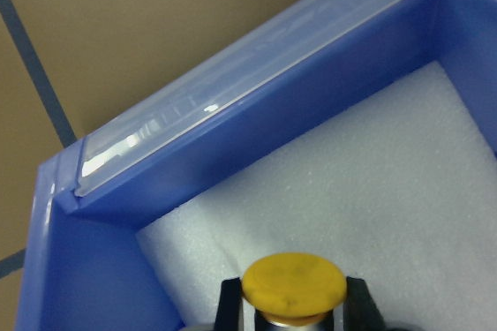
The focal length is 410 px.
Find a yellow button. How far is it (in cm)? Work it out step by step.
Pixel: (284, 284)
Edge pixels: (242, 285), (345, 285)
Size in the image = 345 - 242 = 103 px
Real size ≈ 3.6 cm
Depth = focal length · real size / size in the image = 410 · 3.6 / 103 = 14.3 cm
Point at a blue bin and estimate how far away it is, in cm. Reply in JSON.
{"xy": [415, 5], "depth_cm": 16.9}
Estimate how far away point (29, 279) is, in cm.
15.2
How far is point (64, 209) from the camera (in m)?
0.180
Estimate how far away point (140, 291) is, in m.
0.197
